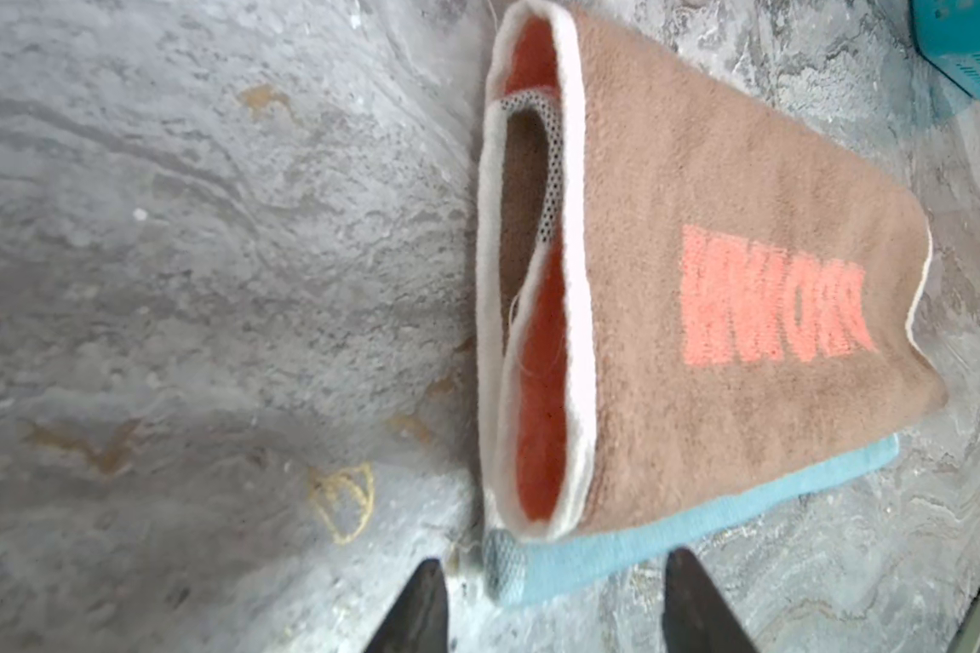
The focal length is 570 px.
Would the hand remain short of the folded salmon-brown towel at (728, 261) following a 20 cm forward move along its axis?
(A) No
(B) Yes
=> (A)
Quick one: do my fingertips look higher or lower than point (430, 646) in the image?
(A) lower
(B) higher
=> (B)
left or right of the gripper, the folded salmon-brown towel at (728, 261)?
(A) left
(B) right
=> (B)
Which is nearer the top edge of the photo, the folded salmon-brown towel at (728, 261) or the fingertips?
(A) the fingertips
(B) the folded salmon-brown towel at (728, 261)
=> (B)
